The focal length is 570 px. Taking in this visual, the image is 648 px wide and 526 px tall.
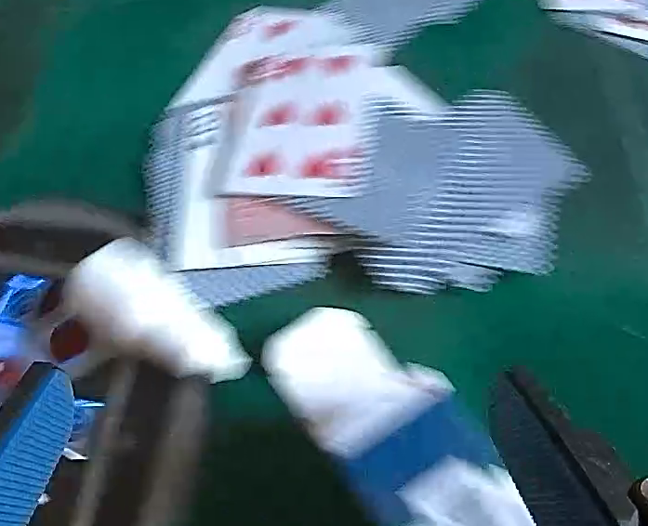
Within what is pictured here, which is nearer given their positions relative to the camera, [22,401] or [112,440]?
[22,401]

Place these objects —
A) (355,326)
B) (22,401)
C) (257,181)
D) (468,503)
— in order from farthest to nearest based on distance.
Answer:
1. (257,181)
2. (355,326)
3. (468,503)
4. (22,401)

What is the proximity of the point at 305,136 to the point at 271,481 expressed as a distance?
14.0 cm

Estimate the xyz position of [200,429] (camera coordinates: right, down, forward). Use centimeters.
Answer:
(-4.3, 5.9, 19.3)

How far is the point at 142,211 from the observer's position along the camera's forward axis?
0.243 meters

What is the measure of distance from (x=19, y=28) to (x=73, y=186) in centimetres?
18.5

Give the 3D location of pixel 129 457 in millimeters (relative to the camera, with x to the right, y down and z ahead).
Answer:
(-68, 72, 190)

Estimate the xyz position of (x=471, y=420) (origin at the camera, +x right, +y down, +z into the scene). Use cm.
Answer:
(4.9, 5.2, 18.0)

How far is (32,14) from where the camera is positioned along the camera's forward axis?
1.157 feet

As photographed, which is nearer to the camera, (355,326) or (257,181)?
(355,326)

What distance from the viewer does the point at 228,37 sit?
0.291 meters

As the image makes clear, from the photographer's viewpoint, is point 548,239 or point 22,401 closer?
point 22,401

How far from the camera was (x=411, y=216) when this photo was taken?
21.2cm

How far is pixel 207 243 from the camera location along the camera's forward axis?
22.4cm

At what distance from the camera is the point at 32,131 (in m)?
0.285

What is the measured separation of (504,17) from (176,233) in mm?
199

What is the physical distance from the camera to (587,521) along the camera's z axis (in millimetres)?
73

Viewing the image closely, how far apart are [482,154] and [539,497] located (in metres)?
0.157

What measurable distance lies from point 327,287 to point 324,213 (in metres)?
0.029

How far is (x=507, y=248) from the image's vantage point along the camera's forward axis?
8.06 inches

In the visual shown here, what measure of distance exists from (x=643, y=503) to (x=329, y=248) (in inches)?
6.29

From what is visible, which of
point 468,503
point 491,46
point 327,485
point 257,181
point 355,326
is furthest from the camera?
point 491,46

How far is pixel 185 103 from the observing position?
26.9 cm
